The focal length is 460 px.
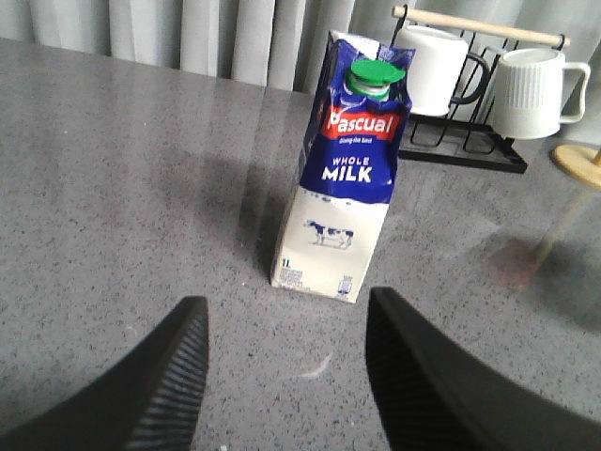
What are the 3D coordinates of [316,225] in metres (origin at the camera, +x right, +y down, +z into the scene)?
(0.012, 0.016, 0.343)

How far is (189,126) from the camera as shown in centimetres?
59.5

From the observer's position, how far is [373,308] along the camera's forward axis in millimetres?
110

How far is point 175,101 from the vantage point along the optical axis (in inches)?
25.33

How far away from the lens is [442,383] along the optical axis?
0.074 meters

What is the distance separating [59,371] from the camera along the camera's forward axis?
0.974 ft

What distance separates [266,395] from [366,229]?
0.135 meters

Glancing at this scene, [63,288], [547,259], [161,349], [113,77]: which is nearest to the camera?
[161,349]

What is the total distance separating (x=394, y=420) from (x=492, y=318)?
14.20 inches

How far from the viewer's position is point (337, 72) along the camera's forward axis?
303 mm

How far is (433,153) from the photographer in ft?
2.110

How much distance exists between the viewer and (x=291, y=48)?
0.727 meters

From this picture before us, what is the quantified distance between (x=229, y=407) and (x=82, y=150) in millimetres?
337

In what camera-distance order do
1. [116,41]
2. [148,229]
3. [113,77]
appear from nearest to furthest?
1. [148,229]
2. [113,77]
3. [116,41]

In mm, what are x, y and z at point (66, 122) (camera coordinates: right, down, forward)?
(-274, -96, 541)

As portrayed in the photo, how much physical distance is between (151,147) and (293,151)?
0.174 meters

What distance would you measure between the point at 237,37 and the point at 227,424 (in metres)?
0.596

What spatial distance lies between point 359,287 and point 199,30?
0.508m

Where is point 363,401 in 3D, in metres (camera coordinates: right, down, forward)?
(0.044, 0.136, 0.320)

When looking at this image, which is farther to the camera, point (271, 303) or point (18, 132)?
point (18, 132)

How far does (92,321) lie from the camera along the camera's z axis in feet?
1.087

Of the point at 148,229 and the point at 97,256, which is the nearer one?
the point at 97,256

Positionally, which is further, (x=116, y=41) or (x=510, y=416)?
(x=116, y=41)
